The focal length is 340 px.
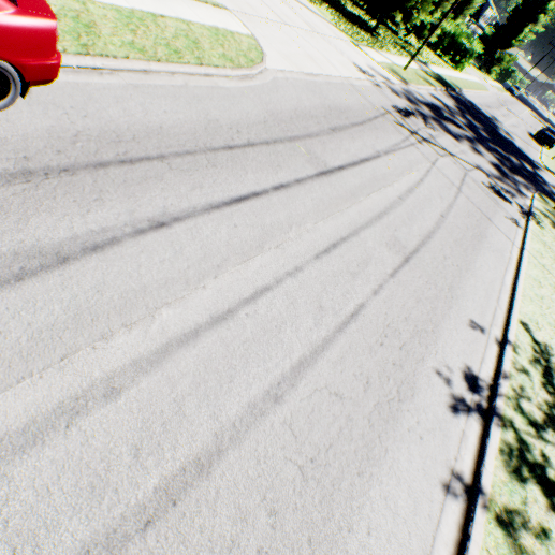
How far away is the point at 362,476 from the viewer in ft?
13.2

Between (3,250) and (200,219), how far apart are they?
2.37 meters

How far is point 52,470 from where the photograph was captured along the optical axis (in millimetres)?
2652

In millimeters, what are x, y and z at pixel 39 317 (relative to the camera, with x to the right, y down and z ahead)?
(-2259, 374, 3207)

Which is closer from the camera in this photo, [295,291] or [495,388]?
[295,291]

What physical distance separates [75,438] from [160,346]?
1.10 meters

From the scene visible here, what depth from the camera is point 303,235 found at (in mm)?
6106

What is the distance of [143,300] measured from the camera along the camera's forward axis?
385 centimetres

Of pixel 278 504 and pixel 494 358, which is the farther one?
pixel 494 358

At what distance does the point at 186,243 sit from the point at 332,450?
3.16m

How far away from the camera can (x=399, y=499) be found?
4.10 metres

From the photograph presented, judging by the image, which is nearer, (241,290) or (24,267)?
(24,267)

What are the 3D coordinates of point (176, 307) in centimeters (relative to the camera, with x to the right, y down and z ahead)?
(-119, 35, 401)

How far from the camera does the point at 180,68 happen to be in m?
7.14

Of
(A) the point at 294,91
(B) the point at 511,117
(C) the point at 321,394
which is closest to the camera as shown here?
(C) the point at 321,394

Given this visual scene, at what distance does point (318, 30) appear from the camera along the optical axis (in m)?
16.0

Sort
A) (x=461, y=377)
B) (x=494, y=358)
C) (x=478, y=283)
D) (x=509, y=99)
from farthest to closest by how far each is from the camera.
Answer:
(x=509, y=99), (x=478, y=283), (x=494, y=358), (x=461, y=377)

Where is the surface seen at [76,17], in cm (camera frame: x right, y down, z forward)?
(-372, -481, 624)

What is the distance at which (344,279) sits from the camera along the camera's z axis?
5.98m

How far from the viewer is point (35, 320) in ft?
10.4

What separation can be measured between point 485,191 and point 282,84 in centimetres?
986

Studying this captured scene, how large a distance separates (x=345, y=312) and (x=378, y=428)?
173 cm

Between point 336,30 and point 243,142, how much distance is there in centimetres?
1580
